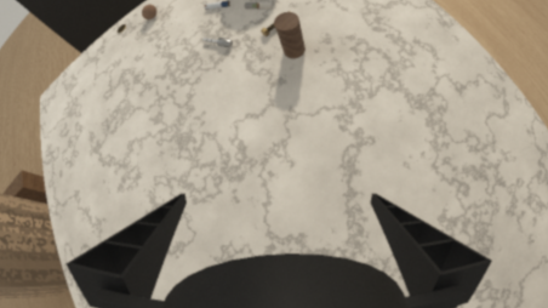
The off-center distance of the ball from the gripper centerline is 23 cm left.
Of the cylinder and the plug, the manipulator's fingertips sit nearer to the cylinder.
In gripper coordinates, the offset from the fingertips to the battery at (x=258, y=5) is 2 cm left, 15 cm up and 30 cm forward.
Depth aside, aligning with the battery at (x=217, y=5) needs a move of 9 cm left and 16 cm up.
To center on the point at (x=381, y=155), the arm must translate right.
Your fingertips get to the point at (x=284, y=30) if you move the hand 1 cm right, 10 cm up and 19 cm forward.
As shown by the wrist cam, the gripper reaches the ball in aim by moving up.
